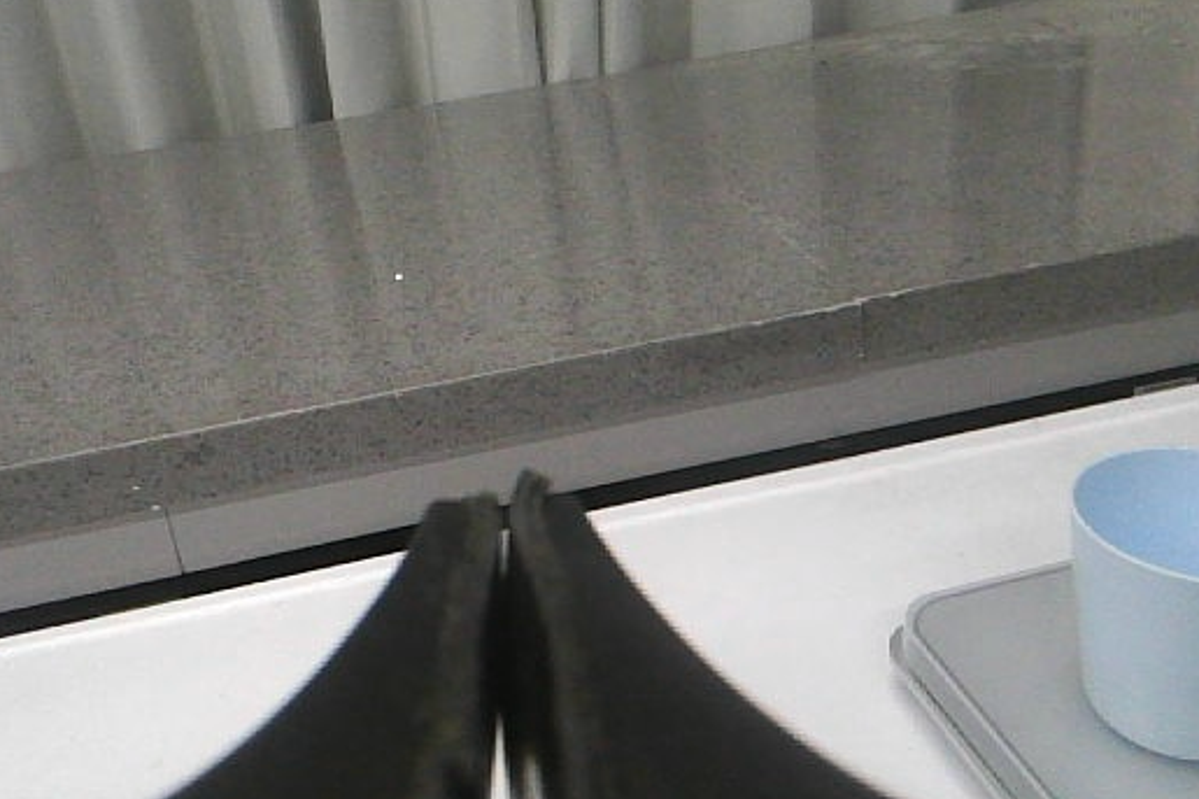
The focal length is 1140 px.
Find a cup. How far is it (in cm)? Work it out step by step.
Pixel: (1158, 511)
Opposite edges: (1158, 450), (1158, 751)
Size in the image = 751 − 450 = 301 px
Physical size ≈ 10.0 cm
Distance from the camera = focal length × physical size / size in the image = 1140 × 10.0 / 301 = 37.9 cm
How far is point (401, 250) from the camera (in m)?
0.764
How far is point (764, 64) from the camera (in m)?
1.129
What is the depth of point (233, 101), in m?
1.157
